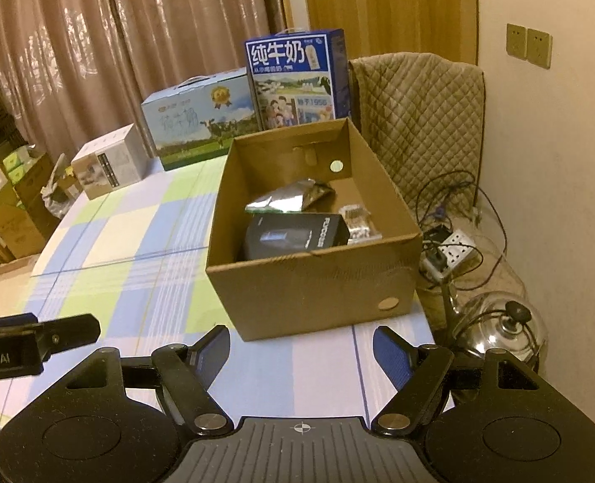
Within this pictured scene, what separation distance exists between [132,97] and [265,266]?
157.3 centimetres

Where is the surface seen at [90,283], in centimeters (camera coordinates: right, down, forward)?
(-39.1, 7.5, 49.3)

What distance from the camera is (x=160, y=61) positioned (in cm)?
132.8

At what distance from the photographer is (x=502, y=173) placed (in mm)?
753

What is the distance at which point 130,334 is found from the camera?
396 mm

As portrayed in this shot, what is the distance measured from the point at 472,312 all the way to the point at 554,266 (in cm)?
31.9

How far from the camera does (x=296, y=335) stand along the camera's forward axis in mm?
362

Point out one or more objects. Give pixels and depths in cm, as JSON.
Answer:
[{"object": "milk cartons", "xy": [298, 81], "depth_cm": 65.1}, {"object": "cardboard box", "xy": [315, 285], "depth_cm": 30.7}]

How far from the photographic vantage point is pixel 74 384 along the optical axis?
5.9 cm

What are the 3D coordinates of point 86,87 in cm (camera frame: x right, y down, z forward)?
(-117.1, -87.2, 129.2)

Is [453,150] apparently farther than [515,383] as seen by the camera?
Yes

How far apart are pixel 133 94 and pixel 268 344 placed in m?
1.568

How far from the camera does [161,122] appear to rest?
2.221 ft

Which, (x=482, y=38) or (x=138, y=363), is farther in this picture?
(x=482, y=38)

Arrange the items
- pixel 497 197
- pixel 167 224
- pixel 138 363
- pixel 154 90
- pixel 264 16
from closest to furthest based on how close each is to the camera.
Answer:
1. pixel 138 363
2. pixel 167 224
3. pixel 497 197
4. pixel 264 16
5. pixel 154 90

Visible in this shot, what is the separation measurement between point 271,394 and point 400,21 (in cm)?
87.3

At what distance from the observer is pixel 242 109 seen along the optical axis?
69.7 cm

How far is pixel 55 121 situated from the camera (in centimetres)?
135.3
